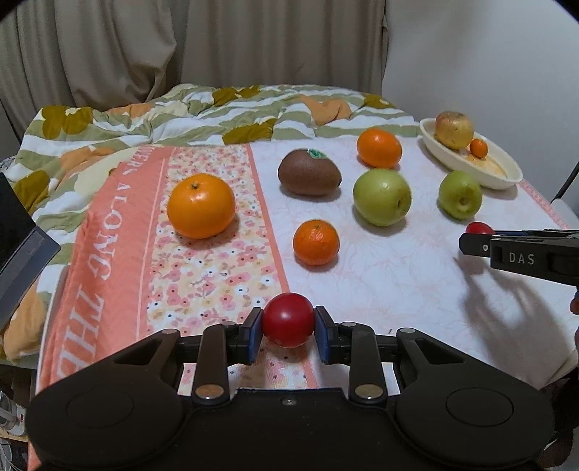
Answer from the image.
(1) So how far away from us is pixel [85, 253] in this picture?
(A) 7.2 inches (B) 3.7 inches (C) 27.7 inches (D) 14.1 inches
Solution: (A)
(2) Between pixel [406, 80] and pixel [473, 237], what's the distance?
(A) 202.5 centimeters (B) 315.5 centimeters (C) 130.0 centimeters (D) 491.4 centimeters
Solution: (C)
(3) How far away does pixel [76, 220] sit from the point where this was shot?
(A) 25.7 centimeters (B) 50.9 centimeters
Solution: (B)
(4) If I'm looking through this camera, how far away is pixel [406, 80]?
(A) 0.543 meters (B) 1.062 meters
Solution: (B)
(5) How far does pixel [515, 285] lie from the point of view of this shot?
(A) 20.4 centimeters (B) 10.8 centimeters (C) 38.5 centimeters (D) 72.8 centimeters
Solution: (A)
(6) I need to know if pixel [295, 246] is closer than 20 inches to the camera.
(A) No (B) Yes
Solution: (B)
